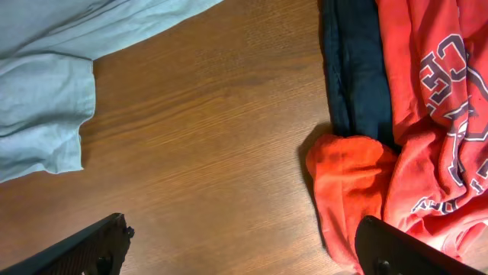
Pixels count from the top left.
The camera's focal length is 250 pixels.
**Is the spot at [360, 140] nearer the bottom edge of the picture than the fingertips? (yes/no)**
No.

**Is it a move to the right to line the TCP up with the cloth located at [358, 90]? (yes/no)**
Yes.

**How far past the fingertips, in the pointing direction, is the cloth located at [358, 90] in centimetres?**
About 21.2 centimetres.

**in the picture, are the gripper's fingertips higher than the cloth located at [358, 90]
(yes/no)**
No.

